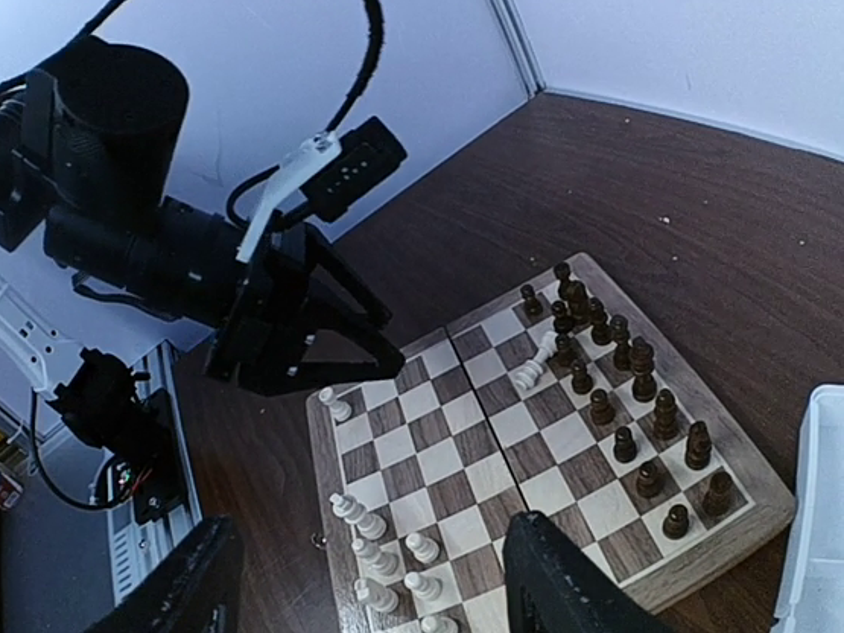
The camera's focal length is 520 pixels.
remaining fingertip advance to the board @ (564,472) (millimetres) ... 156
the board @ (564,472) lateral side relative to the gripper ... right
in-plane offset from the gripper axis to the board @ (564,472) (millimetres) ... right by 126, then down by 152
